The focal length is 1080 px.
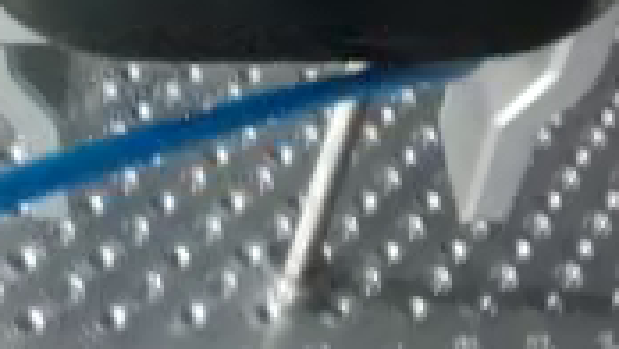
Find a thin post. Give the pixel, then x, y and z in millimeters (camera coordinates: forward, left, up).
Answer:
[311,208], at (264, 0, -8)

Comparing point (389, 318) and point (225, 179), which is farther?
point (225, 179)

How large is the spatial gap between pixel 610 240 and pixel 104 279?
0.15 meters

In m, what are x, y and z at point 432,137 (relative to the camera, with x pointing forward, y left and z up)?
(0.348, -0.038, 0.012)

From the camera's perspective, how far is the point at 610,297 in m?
0.31

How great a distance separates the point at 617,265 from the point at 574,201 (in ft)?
0.09

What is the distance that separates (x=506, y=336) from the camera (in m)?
0.29

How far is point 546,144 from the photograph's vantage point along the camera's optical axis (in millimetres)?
358

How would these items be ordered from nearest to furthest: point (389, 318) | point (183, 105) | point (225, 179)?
1. point (389, 318)
2. point (225, 179)
3. point (183, 105)

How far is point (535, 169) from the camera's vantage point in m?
0.35

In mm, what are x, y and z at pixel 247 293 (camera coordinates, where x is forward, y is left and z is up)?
(277, 16, -30)

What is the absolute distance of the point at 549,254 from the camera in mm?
317

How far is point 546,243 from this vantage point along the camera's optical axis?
0.32m

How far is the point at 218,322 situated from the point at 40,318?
1.71 inches

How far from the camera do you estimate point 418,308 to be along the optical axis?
0.29m

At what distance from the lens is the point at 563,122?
14.56 inches
